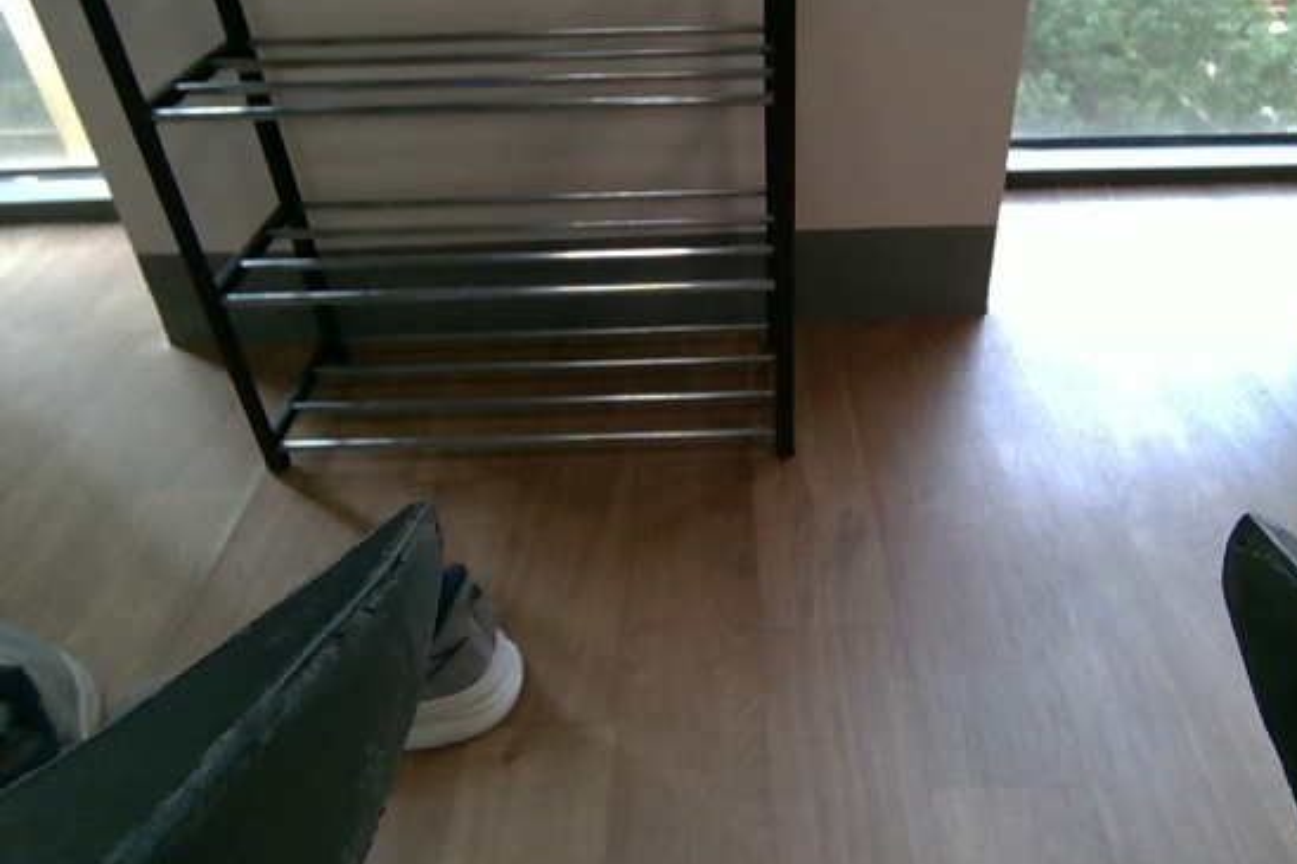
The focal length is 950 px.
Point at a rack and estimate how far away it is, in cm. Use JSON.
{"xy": [680, 360], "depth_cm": 97.9}
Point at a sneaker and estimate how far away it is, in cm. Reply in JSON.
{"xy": [476, 671], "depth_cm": 62.4}
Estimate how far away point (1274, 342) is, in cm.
103.7
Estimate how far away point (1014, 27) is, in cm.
89.4
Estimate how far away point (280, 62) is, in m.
0.83
